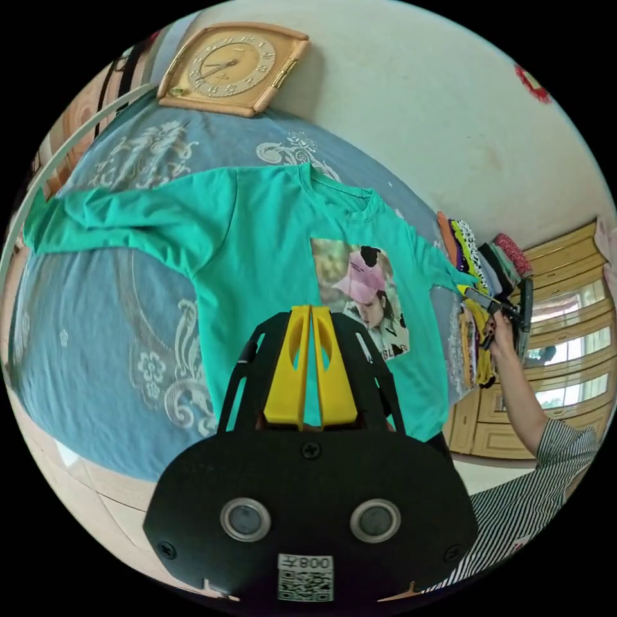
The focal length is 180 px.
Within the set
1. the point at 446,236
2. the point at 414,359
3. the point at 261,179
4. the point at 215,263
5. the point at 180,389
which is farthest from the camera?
the point at 446,236

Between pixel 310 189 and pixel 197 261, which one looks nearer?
pixel 197 261

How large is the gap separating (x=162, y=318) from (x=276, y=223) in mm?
355

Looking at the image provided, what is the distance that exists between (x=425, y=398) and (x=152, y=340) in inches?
32.92

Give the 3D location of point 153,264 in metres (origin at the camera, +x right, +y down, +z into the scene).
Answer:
(-0.326, -0.103, 0.280)

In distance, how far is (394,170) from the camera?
92.1cm

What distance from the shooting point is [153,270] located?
279 millimetres

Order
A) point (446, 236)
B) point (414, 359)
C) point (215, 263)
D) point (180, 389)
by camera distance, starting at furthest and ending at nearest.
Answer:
point (446, 236), point (414, 359), point (215, 263), point (180, 389)

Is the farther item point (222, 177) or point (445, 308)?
point (445, 308)

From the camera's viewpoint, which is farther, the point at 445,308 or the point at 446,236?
the point at 446,236

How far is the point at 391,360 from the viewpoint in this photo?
0.525 metres

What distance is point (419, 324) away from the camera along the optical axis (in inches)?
25.29

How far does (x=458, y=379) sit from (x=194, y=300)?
4.162ft

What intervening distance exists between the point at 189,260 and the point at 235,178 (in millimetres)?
275

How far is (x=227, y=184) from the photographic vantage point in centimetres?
36.2

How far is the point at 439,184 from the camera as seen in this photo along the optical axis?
3.053 feet

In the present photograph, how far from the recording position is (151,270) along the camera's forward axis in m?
0.277

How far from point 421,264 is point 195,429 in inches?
40.60

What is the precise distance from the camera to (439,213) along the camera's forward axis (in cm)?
110.7

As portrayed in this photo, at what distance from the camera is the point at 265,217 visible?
42.5cm

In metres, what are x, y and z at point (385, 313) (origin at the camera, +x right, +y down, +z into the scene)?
(0.241, -0.001, 0.560)

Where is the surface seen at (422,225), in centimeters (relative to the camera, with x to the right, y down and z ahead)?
(70.6, -55.9, 93.9)

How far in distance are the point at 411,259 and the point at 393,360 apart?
46.6cm
